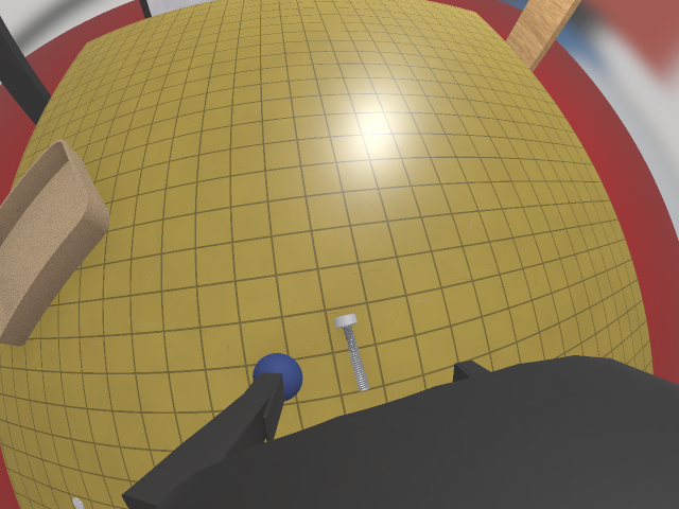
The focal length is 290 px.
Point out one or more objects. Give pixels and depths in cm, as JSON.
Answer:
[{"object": "ball", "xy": [283, 367], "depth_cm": 19.8}, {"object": "tray", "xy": [39, 231], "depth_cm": 23.3}, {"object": "bolt", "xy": [355, 360], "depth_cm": 22.8}]

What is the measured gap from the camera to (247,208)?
27.5 centimetres

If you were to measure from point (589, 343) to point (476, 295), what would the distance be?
0.202 metres

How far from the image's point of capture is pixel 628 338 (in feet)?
0.903

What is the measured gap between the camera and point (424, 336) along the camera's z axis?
253 mm

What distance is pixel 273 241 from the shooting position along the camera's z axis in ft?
0.876

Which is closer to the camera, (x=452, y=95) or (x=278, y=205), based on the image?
(x=278, y=205)

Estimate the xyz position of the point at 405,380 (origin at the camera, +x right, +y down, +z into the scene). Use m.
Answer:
(0.059, 0.113, 0.238)

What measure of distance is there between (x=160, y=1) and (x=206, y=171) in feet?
2.699

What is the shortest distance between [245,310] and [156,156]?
220 mm

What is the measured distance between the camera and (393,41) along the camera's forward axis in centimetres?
40.8

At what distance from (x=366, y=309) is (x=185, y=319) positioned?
16.7 cm

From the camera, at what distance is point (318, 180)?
29.3 cm

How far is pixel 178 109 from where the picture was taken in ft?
1.023

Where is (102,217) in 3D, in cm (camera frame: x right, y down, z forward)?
(-25.8, -4.0, 23.9)

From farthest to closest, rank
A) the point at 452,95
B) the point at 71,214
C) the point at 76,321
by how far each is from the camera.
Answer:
the point at 452,95 → the point at 71,214 → the point at 76,321

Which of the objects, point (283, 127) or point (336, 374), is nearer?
point (336, 374)

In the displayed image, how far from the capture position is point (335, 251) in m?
0.270
